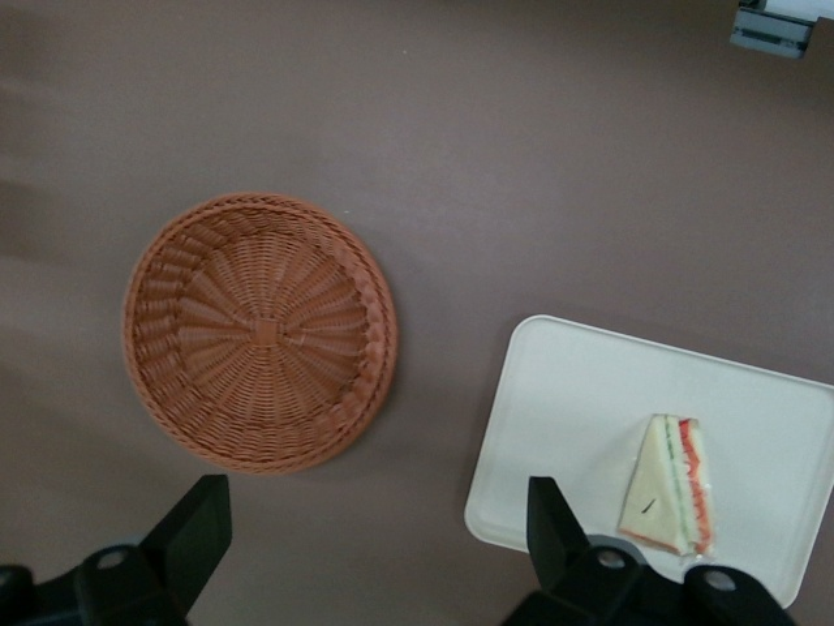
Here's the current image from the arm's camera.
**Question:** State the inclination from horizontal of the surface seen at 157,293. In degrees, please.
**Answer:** 59

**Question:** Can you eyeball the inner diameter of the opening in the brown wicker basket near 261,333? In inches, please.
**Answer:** 10.8

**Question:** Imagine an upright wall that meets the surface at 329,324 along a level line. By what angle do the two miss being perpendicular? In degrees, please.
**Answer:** 3

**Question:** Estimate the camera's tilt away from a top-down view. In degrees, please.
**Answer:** 5

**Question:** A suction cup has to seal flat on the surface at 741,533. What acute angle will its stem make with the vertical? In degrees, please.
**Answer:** 0

